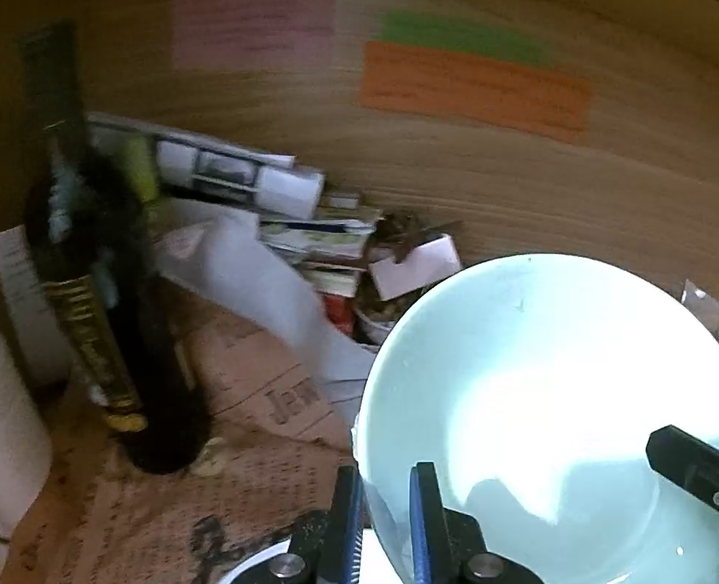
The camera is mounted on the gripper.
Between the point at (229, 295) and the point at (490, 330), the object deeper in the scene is the point at (229, 295).
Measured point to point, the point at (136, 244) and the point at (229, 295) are eight centimetres apart.
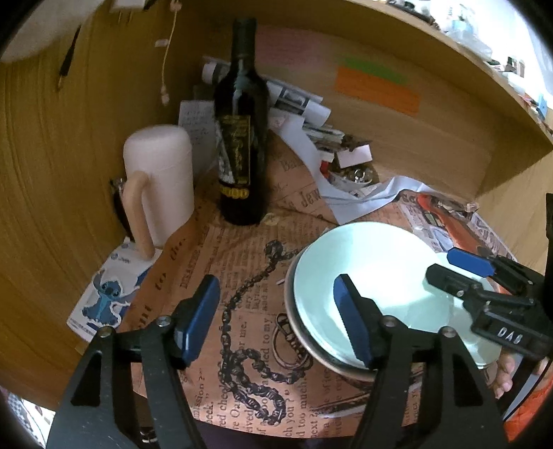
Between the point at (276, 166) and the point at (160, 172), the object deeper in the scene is the point at (276, 166).
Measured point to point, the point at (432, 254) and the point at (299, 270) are thirteen centimetres apart.
